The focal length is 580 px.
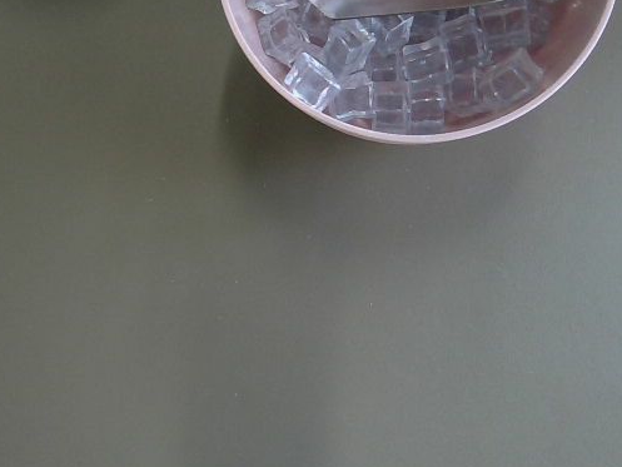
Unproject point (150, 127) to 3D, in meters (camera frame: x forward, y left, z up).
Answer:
(0.379, 0.106, 0.070)

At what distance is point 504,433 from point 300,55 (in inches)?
10.08

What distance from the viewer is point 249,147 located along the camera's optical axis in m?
0.375

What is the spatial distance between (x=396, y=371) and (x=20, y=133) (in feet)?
0.954

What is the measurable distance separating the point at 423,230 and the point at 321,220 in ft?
0.214

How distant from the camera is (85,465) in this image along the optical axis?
369 millimetres

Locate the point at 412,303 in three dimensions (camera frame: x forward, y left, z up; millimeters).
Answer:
(364, -63, -44)

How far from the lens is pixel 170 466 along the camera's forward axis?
366mm

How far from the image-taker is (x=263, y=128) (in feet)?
1.232

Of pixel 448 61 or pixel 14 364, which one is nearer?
pixel 448 61

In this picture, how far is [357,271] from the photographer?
0.367 m

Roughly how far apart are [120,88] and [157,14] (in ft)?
0.183

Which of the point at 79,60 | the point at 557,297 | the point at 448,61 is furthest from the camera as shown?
the point at 79,60

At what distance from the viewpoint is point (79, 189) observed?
379 millimetres

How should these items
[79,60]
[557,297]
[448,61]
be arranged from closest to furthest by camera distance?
[448,61] < [557,297] < [79,60]

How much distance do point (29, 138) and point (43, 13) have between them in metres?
0.087

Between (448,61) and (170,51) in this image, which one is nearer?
(448,61)

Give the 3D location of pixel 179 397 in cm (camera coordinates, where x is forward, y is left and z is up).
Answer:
(36.9, 8.3, -10.3)

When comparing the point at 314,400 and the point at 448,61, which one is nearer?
the point at 448,61

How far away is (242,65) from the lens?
37.9 centimetres

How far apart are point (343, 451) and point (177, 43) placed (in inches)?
11.17

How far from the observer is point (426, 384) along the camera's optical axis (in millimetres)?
361

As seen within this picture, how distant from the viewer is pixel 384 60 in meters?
0.327
